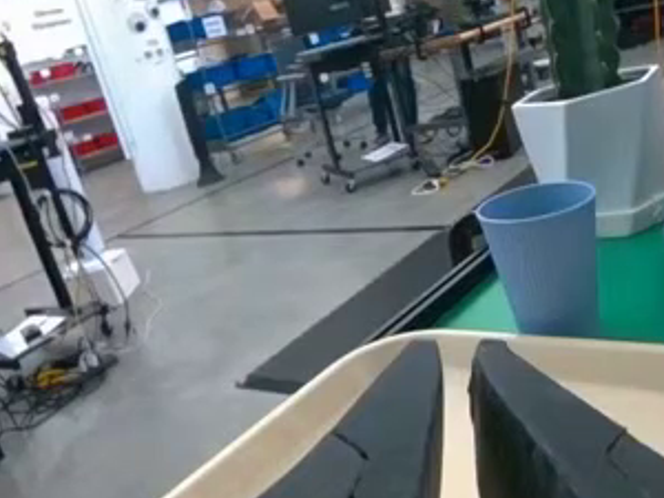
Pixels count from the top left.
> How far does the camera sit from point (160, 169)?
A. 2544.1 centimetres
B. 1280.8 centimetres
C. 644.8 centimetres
C
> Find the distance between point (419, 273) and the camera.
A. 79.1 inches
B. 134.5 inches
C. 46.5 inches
B
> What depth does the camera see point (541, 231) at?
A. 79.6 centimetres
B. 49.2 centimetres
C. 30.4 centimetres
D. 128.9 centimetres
B
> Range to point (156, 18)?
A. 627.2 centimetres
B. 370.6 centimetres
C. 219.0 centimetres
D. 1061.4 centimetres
A
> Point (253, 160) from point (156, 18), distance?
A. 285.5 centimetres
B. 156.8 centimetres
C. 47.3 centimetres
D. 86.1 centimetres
B
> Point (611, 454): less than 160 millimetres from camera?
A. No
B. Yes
B
